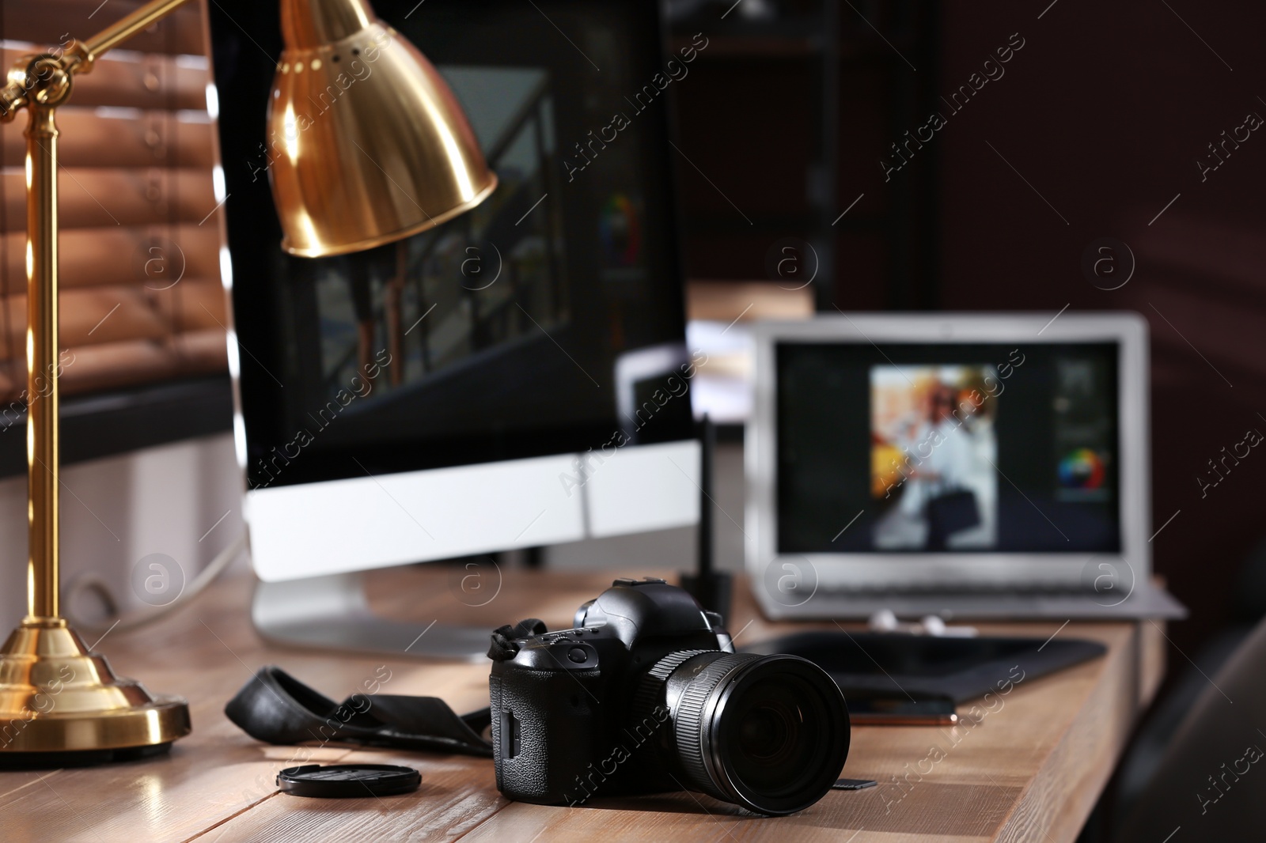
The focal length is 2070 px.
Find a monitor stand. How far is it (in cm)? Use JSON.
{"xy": [352, 621], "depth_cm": 133.3}
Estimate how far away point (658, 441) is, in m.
1.382
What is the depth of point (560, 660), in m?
0.960
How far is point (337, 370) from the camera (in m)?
1.228
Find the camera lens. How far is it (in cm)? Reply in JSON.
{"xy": [752, 727], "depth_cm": 95.6}
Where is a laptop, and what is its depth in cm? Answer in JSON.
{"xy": [953, 467], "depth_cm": 143.4}
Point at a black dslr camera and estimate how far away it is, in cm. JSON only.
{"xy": [658, 708], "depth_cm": 95.4}
